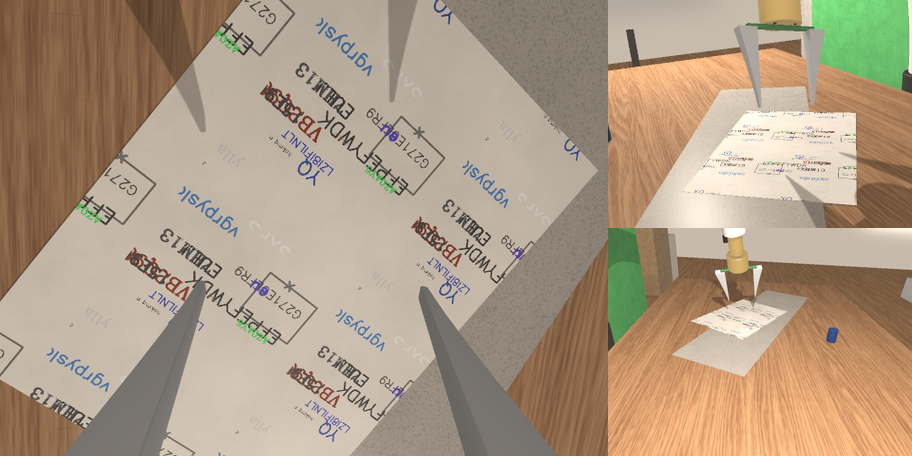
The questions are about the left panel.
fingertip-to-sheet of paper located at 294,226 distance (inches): 2.5
